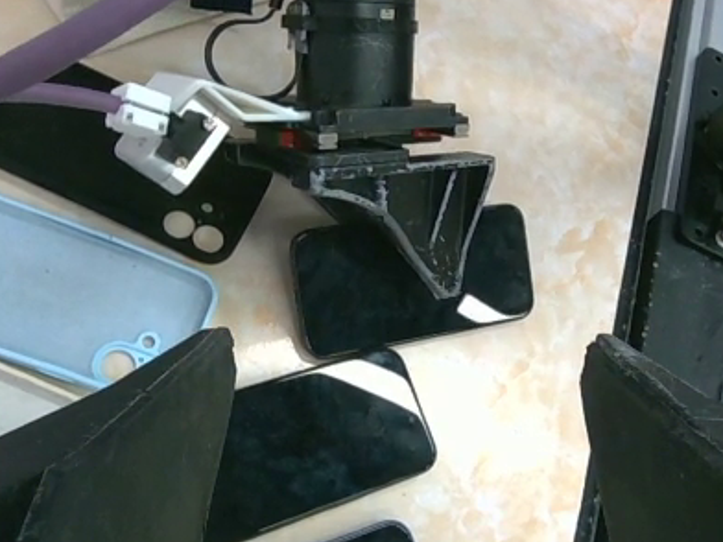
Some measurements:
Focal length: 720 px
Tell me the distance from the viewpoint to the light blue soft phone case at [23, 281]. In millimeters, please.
365 mm.
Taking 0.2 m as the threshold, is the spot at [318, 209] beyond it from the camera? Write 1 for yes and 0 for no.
1
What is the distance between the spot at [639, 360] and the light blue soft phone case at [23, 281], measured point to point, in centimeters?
32.4 cm.
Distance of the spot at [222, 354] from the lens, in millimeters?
144 mm.
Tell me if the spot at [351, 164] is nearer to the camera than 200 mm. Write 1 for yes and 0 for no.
0
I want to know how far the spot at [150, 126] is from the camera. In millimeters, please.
282 mm.
